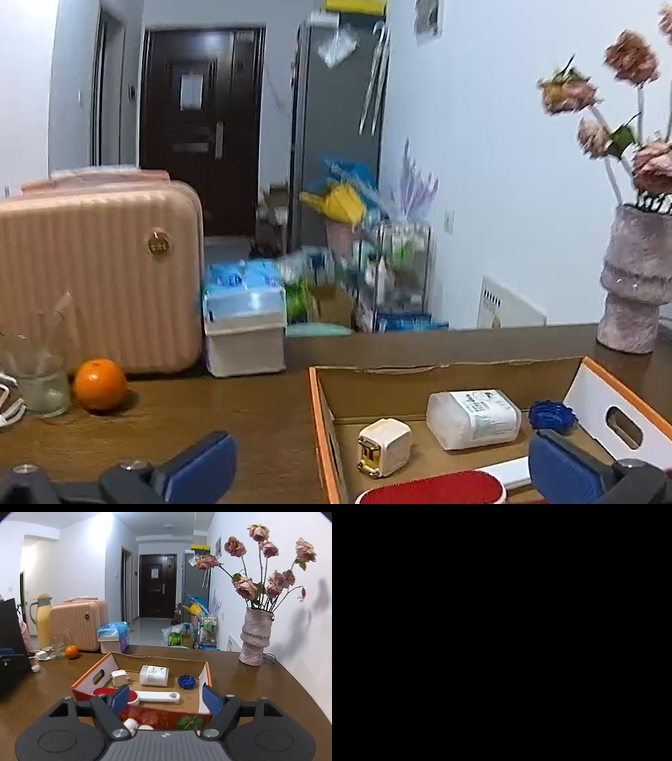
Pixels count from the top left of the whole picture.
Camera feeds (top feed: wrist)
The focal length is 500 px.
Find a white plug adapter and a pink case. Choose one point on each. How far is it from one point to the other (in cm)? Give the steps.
White plug adapter: at (382, 444), depth ≈ 43.5 cm
Pink case: at (92, 275), depth ≈ 51.1 cm
Offset across the image ≈ 37.6 cm
Depth offset = 51.1 - 43.5 = 7.6 cm
Total distance = sqrt(offset across the image^2 + depth offset^2) = sqrt(37.6^2 + 7.6^2) = 38.4 cm
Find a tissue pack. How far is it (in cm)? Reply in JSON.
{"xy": [243, 322], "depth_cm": 58.3}
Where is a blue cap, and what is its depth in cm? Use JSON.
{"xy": [551, 416], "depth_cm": 53.0}
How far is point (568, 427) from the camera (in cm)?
53.2
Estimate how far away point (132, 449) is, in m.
0.446
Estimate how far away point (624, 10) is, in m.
0.936
